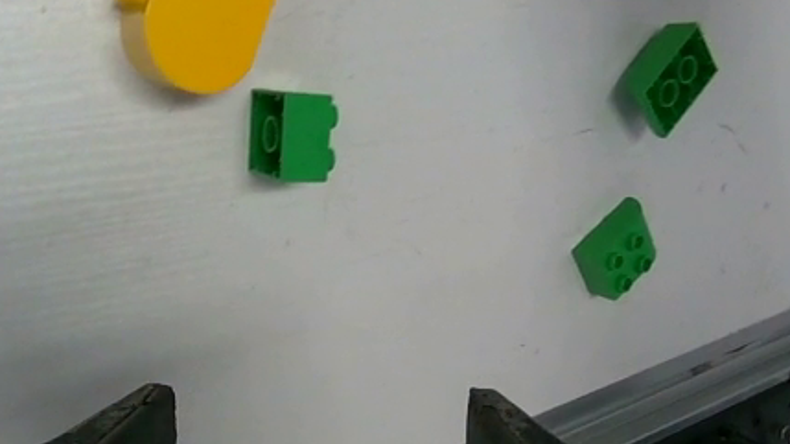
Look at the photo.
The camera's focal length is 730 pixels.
Q: Cutting the photo along a vertical line between the green brick at (x=674, y=67) and the green lego at (x=293, y=126), which half, right or left, would the green brick at (x=674, y=67) end up in?
[1] right
[2] left
A: 1
Q: If this photo were flipped horizontally, left to right, would the green lego at (x=293, y=126) be on the right or left side of the green brick at (x=674, y=67)?
[1] right
[2] left
A: 1
